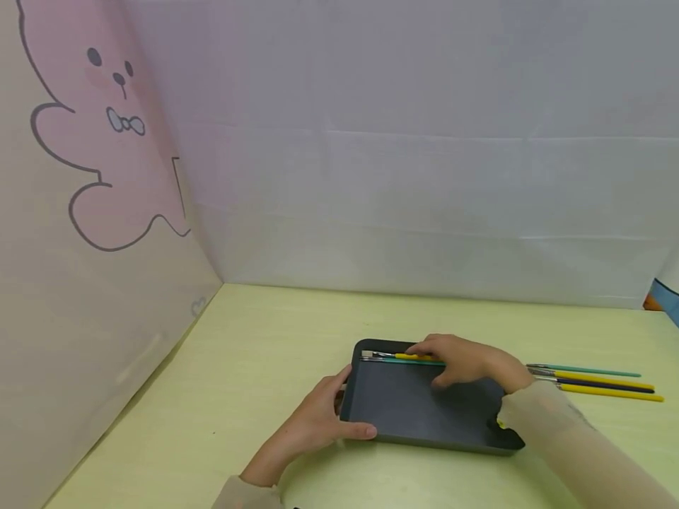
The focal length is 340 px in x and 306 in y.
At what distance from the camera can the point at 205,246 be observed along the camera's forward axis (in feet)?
2.553

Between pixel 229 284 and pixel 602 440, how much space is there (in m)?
0.733

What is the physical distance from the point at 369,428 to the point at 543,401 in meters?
0.229

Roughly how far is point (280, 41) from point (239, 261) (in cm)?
46.7

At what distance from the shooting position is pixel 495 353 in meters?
0.440

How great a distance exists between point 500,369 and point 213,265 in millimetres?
636

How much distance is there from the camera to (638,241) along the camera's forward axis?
0.588 meters

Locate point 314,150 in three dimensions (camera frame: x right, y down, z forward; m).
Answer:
(-0.044, -0.202, 0.595)

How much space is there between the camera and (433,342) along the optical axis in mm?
523

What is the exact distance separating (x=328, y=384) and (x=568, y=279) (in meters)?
0.519

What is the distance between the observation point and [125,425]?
0.570 metres

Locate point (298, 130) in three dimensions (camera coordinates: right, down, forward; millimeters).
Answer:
(-70, -237, 592)

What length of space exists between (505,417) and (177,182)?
2.456ft

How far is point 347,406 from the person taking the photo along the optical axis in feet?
1.824

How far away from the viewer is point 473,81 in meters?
0.505

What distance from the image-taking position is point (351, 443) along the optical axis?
50.5 centimetres

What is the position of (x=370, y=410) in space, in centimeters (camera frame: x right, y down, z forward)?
(4.9, 27.2, 53.0)

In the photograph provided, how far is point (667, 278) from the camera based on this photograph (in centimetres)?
61.4
